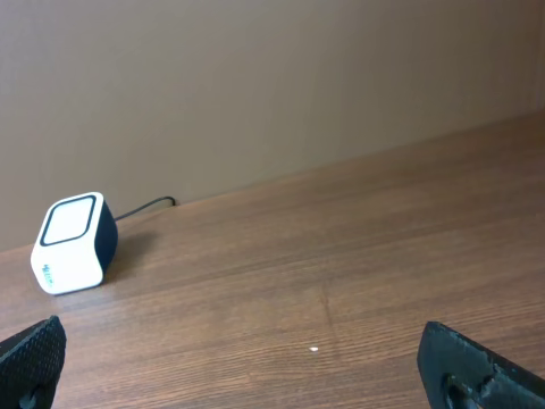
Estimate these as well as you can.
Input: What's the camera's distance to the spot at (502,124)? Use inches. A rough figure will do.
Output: 25 in
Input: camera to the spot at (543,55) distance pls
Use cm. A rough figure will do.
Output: 59 cm
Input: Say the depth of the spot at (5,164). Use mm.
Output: 561 mm
